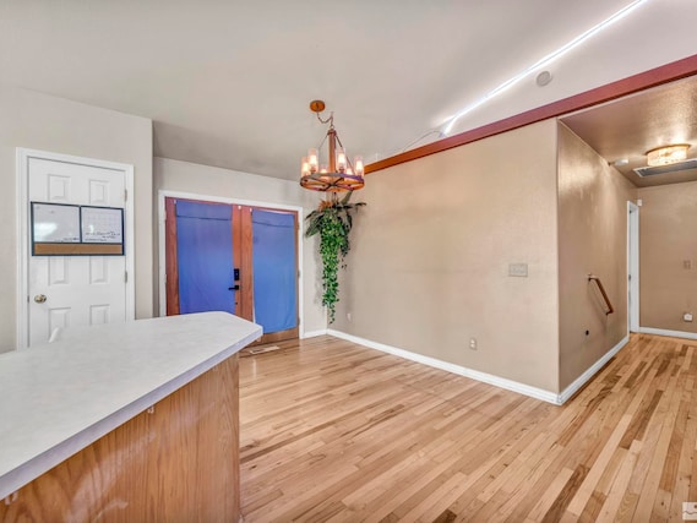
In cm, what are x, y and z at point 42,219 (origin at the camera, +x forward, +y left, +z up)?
(272, 253, 35)

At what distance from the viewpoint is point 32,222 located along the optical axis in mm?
2683

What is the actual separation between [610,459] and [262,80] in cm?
399

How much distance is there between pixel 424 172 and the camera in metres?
3.86

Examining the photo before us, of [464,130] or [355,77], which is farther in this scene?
[464,130]

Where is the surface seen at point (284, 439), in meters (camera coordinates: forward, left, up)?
(2.35, 0.47, -1.33)

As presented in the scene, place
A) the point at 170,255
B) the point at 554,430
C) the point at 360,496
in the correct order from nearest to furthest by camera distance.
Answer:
1. the point at 360,496
2. the point at 554,430
3. the point at 170,255

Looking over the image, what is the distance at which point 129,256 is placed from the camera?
307 centimetres

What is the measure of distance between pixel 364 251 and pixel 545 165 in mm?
2666

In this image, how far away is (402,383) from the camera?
10.8ft

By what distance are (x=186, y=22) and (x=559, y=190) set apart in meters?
3.27

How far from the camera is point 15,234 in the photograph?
8.61 feet

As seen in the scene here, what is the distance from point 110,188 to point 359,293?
129 inches

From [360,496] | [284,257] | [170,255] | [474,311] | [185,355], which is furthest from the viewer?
[284,257]

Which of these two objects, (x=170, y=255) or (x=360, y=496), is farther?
(x=170, y=255)

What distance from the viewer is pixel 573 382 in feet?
9.66

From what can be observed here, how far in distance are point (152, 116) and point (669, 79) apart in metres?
4.40

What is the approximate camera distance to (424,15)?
7.63 feet

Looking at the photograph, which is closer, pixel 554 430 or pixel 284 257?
pixel 554 430

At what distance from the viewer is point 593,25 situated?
241cm

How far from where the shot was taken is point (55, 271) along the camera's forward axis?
9.15 feet

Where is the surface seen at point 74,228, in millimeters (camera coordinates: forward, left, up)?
(2838, 2382, 289)

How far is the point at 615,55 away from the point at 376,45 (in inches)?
75.4
